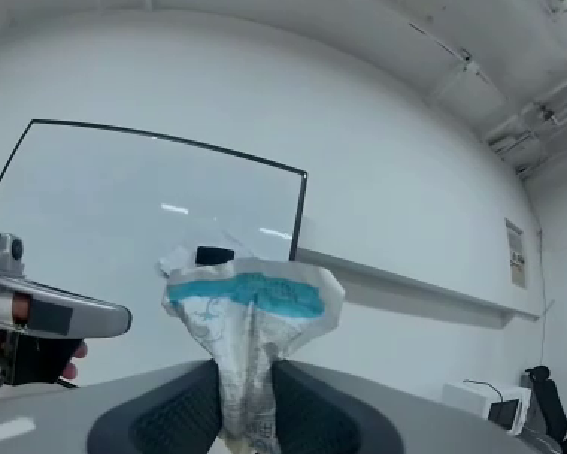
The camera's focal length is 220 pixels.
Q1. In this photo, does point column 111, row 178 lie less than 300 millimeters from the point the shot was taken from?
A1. No

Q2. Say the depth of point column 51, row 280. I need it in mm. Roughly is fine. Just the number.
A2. 466

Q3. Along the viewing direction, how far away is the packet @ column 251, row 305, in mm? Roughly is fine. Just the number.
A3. 99

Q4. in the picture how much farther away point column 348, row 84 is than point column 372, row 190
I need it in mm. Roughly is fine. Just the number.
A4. 279

